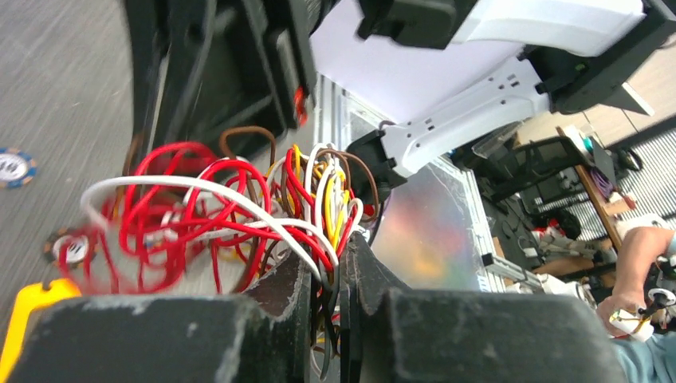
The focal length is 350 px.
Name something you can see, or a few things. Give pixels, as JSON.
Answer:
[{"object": "cables", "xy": [231, 211]}]

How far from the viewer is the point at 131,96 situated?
0.427 metres

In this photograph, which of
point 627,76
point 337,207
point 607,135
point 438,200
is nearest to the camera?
point 337,207

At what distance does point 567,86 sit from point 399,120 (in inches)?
19.98

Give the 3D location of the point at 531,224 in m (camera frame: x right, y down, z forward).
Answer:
(2.170, 0.362, 3.845)

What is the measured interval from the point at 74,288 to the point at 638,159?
3.660 metres

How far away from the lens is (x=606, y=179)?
258.6 cm

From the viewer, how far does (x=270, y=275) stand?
0.091 metres

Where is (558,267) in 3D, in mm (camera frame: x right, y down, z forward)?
(1931, 659, 2992)

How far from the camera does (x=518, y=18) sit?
270 mm

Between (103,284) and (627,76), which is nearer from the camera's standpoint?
(103,284)

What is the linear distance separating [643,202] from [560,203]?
1115 millimetres

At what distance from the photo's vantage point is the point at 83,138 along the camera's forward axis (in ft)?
1.206

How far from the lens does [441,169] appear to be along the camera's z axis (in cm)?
92.1

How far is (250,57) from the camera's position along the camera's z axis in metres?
0.150

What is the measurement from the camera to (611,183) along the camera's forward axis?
8.490 ft

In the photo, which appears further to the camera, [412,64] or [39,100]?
[412,64]

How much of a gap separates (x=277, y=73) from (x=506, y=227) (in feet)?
11.677
